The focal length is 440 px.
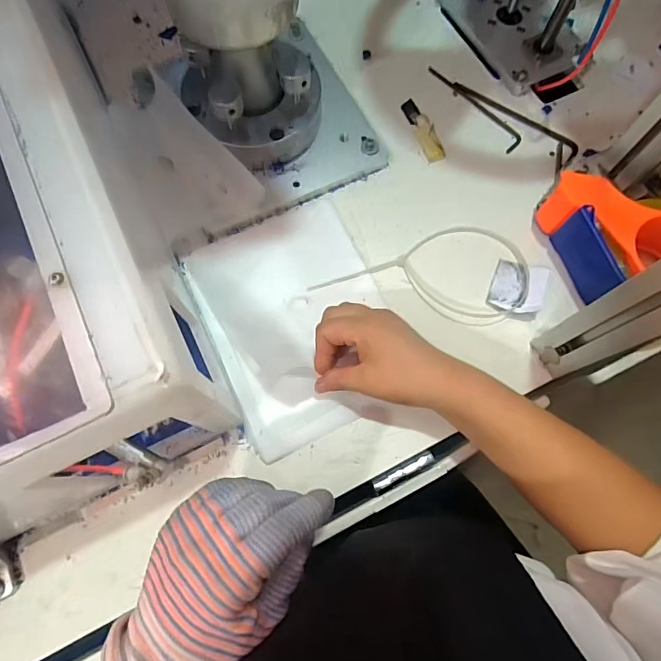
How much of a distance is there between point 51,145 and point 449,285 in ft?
1.11

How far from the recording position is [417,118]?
0.49m

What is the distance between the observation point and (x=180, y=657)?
0.25 m

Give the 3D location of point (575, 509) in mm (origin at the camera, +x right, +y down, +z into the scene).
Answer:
(172, 126, 311)

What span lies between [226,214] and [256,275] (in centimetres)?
7.0

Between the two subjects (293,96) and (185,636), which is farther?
(293,96)

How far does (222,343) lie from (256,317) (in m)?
0.04

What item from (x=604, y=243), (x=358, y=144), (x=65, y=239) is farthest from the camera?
(x=358, y=144)

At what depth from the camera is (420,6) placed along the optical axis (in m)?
0.55

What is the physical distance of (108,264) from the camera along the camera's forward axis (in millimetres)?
234

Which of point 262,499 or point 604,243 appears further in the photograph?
point 604,243

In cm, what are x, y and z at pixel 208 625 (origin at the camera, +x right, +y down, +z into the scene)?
(-6.6, 16.1, 24.0)

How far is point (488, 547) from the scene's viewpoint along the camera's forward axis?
0.949 ft

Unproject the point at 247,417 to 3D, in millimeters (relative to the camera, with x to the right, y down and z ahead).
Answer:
(-73, 76, 387)

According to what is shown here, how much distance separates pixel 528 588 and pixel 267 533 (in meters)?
0.15

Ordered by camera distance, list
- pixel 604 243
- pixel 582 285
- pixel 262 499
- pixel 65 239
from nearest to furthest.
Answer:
1. pixel 65 239
2. pixel 262 499
3. pixel 604 243
4. pixel 582 285

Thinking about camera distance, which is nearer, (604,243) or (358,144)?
(604,243)

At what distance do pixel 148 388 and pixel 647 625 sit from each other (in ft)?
0.93

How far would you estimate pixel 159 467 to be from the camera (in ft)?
1.14

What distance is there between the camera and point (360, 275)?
0.44m

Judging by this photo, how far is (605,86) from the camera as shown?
1.666ft

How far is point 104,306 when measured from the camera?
0.23m

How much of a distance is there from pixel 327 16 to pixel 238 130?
0.22m
